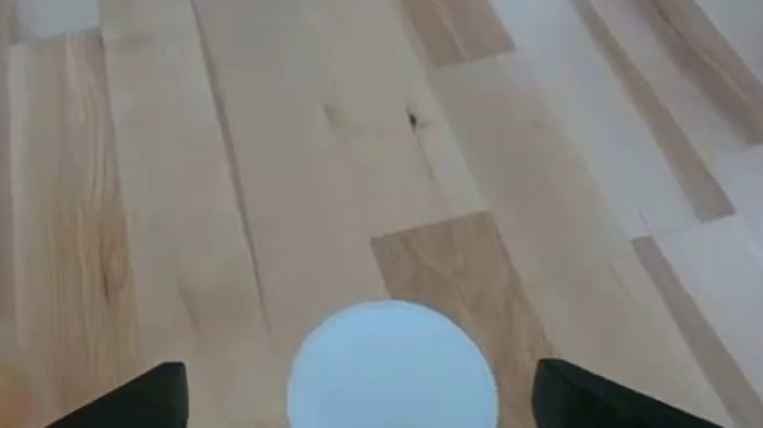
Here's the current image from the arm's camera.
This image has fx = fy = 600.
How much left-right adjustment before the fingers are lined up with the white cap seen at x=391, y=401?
right: 7 millimeters

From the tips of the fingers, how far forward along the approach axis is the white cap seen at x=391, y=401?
15 millimeters

